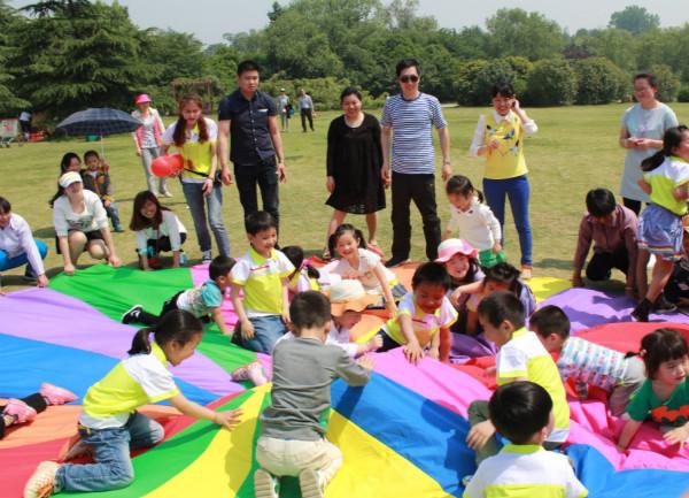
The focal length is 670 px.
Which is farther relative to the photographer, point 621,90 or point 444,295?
point 621,90

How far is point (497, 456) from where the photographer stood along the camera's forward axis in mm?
2914

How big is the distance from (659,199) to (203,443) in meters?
4.14

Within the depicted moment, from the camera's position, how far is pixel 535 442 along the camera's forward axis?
2877 mm

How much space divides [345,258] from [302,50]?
55.5 meters

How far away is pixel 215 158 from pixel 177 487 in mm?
4634

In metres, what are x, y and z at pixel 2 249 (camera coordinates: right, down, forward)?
(-3.68, 0.00, 7.25)

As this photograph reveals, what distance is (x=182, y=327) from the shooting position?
3.65 meters

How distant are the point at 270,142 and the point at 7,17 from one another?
36.9 metres

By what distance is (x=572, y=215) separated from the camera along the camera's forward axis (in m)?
9.60

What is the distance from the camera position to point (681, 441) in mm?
3709

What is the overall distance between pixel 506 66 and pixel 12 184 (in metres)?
35.2

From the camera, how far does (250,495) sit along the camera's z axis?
3355 mm

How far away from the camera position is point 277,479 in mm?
3334

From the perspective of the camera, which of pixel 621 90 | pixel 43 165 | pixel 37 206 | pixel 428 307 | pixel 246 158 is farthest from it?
pixel 621 90

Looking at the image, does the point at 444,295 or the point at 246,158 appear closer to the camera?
the point at 444,295

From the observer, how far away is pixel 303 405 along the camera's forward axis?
11.0ft

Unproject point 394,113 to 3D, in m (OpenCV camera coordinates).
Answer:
(0.54, -1.46, 7.24)

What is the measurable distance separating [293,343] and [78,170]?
646cm

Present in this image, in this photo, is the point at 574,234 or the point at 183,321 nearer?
the point at 183,321

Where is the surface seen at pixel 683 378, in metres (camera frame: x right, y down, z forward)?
(1.88, 0.72, 3.72)

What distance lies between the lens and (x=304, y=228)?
9.60m

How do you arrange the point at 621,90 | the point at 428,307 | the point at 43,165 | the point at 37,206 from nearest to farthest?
1. the point at 428,307
2. the point at 37,206
3. the point at 43,165
4. the point at 621,90
